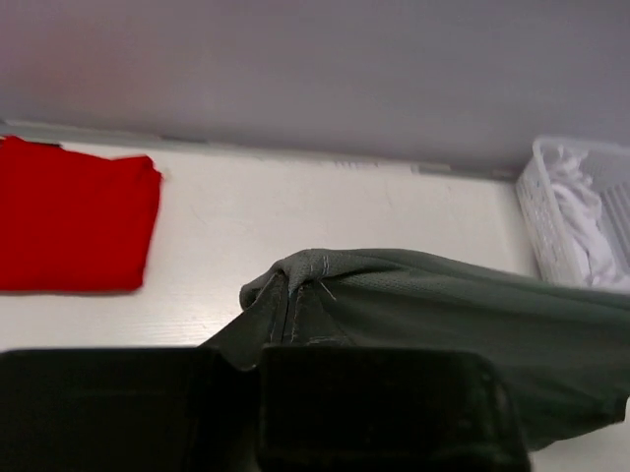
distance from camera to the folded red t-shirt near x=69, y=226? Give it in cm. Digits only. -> 50.7
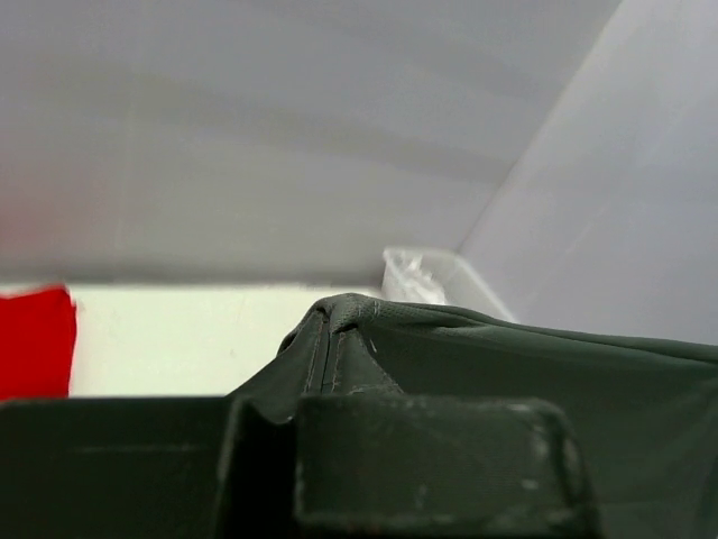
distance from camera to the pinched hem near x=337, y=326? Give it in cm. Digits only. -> 12.8
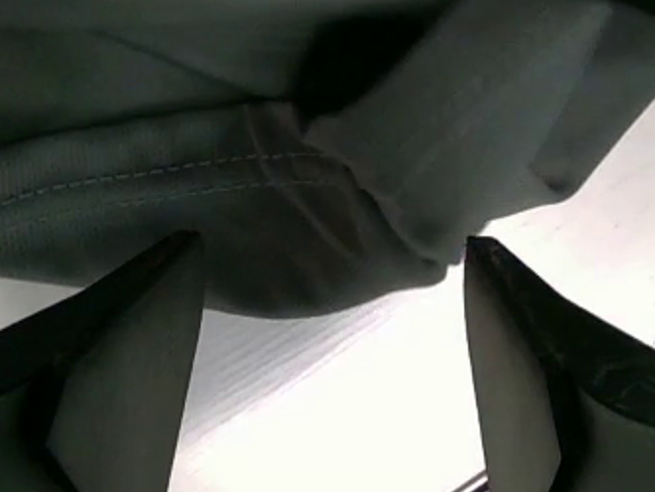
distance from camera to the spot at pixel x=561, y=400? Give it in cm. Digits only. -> 7.8
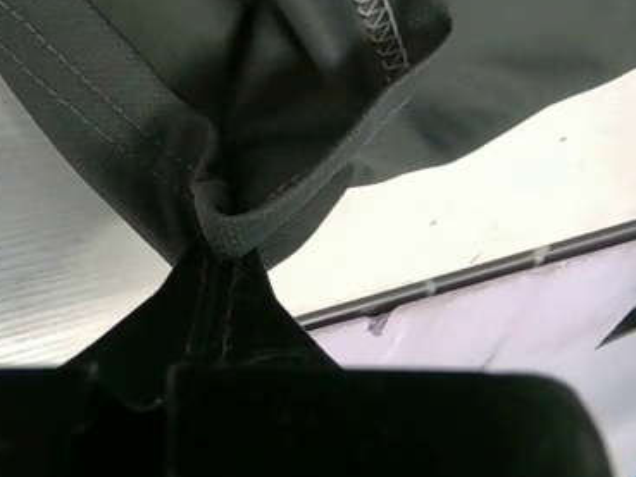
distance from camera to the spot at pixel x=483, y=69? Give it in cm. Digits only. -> 21.7
